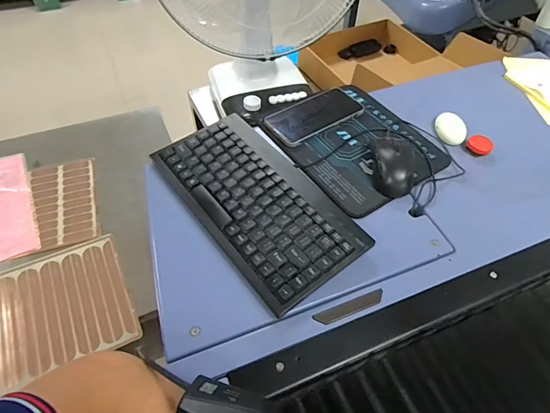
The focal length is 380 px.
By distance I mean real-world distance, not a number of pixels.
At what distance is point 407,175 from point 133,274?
54.6 cm

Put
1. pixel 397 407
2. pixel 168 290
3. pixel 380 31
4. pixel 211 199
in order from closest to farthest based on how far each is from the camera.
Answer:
pixel 397 407
pixel 168 290
pixel 211 199
pixel 380 31

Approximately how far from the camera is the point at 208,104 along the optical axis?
3.896ft

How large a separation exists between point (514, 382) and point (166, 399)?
34.8cm

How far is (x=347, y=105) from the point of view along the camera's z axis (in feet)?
2.101

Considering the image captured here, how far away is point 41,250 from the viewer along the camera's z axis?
779 mm

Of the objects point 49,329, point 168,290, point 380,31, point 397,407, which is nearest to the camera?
point 397,407

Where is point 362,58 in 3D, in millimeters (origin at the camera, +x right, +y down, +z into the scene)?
(302, -511, 1299)

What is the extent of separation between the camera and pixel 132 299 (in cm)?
72.3

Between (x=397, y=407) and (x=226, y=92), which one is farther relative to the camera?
(x=226, y=92)

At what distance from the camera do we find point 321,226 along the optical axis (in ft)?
1.495

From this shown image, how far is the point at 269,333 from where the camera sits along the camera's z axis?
0.395 m

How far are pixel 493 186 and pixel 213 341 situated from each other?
454 millimetres

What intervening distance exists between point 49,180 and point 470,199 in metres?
0.880

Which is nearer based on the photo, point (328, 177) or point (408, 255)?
point (408, 255)

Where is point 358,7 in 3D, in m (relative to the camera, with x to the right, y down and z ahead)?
(0.509, -1.210, 2.286)

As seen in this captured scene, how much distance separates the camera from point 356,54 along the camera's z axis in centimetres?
128.3

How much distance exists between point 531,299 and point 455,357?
13.1 cm

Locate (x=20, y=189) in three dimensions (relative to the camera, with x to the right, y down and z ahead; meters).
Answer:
(-0.575, -0.039, 0.884)

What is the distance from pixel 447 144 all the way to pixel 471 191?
13.5 centimetres

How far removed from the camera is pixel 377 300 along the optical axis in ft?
1.402

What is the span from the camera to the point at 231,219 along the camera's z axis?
0.467 meters
